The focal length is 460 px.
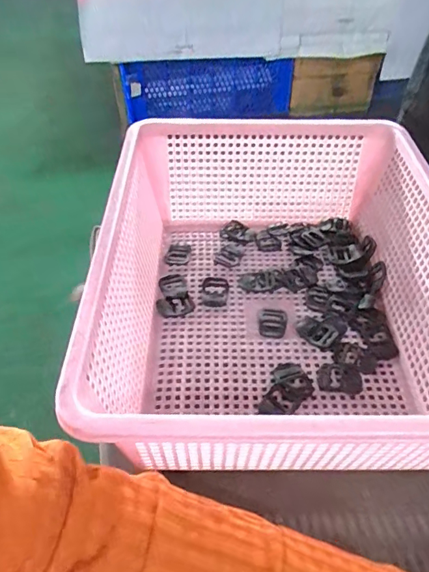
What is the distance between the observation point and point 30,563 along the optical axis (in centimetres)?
22.4

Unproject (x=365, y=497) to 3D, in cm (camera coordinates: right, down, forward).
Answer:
(11.6, 16.2, 34.8)

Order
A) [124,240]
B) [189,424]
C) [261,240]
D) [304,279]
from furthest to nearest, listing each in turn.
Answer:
[261,240], [304,279], [124,240], [189,424]

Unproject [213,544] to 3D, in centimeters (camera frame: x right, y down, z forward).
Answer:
(-0.1, 13.8, 24.3)

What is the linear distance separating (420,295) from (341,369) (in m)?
0.101

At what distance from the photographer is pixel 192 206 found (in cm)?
59.5

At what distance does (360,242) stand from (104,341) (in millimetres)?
354

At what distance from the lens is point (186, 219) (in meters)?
0.603

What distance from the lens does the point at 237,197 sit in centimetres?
58.8

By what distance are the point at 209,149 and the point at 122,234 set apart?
20.8 centimetres

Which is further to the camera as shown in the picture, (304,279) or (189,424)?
(304,279)

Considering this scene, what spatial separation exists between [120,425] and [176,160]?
1.267 feet

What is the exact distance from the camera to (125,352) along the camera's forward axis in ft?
1.243

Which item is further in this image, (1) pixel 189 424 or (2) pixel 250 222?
(2) pixel 250 222

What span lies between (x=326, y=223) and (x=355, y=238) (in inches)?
1.91

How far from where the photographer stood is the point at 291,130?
0.540 m

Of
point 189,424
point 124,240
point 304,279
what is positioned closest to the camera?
point 189,424

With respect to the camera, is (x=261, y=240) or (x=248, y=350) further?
(x=261, y=240)

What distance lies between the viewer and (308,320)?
47.5 cm

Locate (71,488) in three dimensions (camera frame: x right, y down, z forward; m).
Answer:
(-0.077, 0.109, 0.244)

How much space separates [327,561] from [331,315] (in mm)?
268

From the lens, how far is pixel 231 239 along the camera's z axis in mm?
579

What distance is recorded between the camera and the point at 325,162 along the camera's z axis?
22.16 inches
